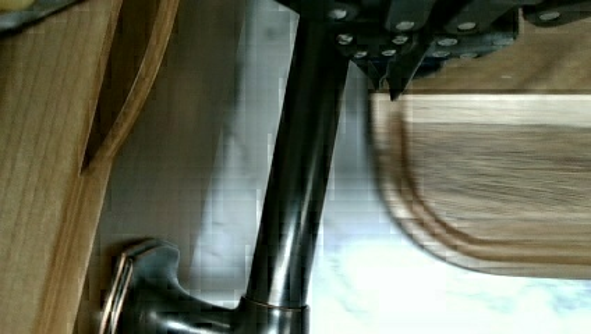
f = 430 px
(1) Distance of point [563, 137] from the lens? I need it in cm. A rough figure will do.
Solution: About 21 cm
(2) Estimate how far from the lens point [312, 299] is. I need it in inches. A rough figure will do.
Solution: About 9 in
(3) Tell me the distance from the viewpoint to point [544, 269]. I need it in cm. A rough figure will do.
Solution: About 21 cm
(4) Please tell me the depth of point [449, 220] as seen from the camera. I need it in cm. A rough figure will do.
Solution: About 21 cm
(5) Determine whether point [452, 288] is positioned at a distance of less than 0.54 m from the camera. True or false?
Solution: True
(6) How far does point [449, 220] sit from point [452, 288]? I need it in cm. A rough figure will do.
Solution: About 4 cm
